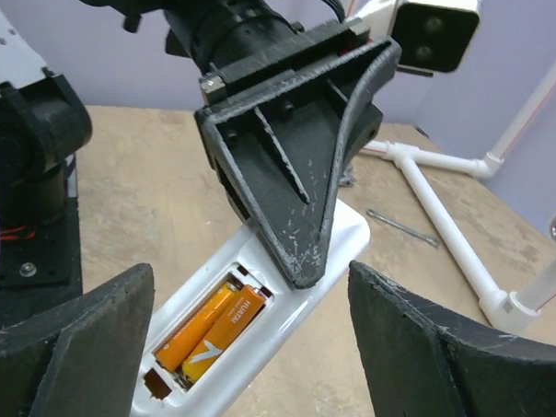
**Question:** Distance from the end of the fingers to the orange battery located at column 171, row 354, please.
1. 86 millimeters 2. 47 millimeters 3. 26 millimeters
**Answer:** 2

